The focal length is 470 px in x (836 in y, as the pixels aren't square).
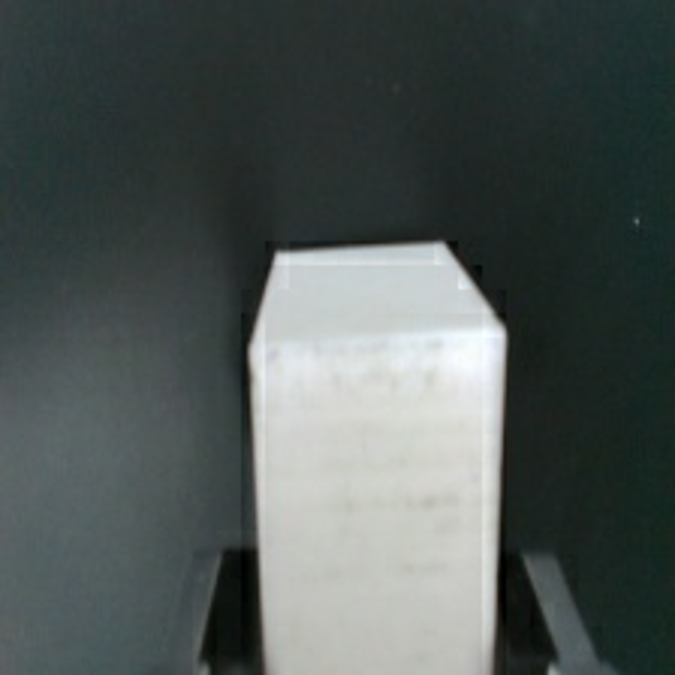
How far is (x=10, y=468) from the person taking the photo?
3.48 inches

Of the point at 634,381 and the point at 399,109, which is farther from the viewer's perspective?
the point at 634,381

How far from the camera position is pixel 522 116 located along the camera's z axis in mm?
84

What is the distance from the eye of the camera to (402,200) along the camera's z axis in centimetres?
8.5

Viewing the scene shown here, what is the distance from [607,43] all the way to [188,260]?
7.5 centimetres

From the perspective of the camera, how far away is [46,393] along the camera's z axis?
85 millimetres

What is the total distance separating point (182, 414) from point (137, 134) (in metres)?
0.030

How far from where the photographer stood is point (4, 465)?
0.088m

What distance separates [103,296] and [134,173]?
0.55 inches

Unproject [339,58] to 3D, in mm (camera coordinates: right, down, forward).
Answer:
(-1, -25, 77)

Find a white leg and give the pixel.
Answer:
(369, 453)

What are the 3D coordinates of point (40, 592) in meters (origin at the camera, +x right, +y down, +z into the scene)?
(-0.061, 0.030, 0.097)

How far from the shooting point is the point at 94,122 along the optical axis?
0.074 meters

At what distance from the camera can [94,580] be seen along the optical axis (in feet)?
0.321

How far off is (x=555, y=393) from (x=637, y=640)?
2.29 inches

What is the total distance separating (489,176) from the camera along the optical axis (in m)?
0.086
